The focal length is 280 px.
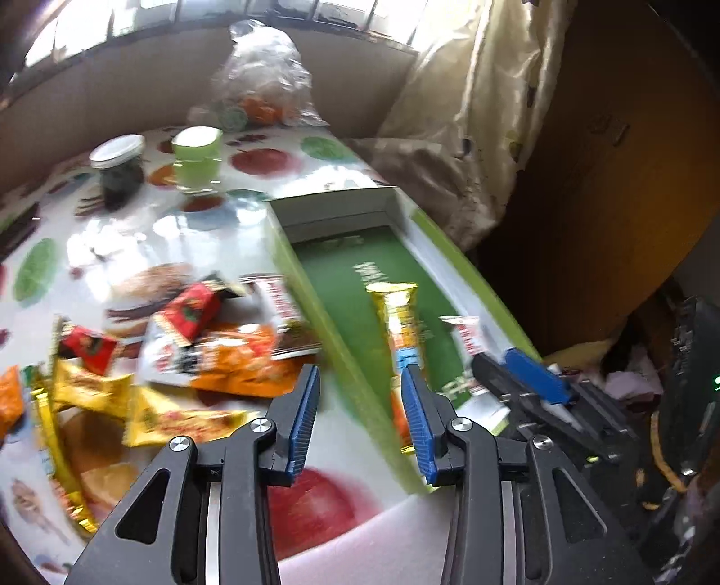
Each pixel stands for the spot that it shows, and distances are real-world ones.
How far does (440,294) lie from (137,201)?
0.348 metres

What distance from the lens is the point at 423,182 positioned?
1.872ft

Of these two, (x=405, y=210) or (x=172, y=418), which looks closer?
(x=172, y=418)

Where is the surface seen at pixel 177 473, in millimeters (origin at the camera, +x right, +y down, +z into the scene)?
(-48, 45, 51)

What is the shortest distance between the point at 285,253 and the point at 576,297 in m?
0.878

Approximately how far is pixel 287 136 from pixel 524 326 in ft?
3.003

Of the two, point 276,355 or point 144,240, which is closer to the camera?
point 276,355

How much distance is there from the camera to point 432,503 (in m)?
0.142

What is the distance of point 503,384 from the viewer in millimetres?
135

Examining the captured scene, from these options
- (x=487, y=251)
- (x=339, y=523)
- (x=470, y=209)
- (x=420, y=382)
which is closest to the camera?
(x=420, y=382)

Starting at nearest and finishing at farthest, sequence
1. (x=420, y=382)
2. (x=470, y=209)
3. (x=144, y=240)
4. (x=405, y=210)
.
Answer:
(x=420, y=382) < (x=144, y=240) < (x=405, y=210) < (x=470, y=209)

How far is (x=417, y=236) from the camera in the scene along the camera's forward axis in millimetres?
278

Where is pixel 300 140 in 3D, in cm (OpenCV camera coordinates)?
(-9.2, -26.1, 38.4)

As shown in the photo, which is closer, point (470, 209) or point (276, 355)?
point (276, 355)

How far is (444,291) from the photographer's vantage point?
25.8cm

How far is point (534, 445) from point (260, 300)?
0.592 feet

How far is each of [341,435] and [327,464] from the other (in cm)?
2.1

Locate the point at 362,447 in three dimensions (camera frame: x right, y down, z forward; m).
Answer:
(0.003, 0.093, 0.161)

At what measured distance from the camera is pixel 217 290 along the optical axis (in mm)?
174

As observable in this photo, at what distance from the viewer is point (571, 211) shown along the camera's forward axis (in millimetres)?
600

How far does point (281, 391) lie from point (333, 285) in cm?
9.8

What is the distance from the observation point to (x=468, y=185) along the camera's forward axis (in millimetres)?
570

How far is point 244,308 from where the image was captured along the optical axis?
19.4cm
